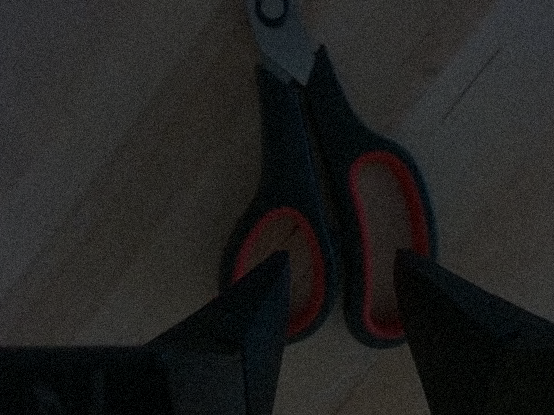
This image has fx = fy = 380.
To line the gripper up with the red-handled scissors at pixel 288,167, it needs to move 2 cm to the left.
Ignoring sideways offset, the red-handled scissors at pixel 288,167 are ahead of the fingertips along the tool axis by 2 cm.
